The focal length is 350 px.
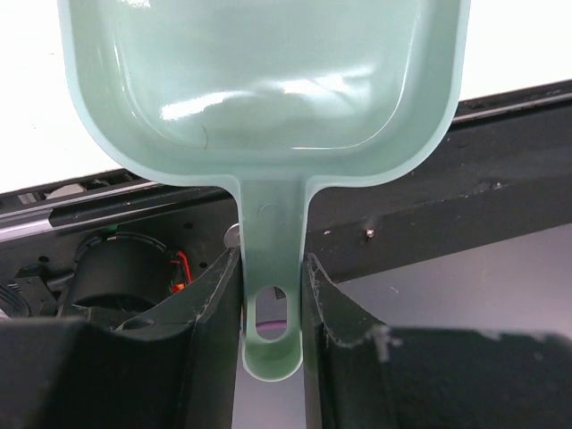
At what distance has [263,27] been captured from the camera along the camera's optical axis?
0.138 meters

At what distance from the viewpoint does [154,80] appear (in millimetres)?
138

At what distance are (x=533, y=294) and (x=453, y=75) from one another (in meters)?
0.412

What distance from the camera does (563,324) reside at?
49.6 centimetres

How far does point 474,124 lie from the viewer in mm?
260

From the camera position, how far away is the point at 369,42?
5.62 inches

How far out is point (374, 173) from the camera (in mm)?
122

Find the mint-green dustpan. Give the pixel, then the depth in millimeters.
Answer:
(268, 80), 147 millimeters

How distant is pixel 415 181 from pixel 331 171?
0.175 metres

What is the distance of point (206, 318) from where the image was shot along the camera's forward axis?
8.3cm

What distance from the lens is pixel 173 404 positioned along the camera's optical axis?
6.5 cm

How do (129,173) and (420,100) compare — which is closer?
(420,100)

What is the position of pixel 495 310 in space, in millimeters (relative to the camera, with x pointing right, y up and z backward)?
(260, -113, -427)

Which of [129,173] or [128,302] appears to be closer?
[128,302]

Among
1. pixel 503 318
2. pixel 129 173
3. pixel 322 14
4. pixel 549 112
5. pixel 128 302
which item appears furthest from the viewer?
pixel 503 318

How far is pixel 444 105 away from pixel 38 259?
0.265m

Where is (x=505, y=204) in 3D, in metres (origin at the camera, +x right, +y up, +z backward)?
(0.200, 0.013, -0.314)

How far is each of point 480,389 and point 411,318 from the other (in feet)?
1.301
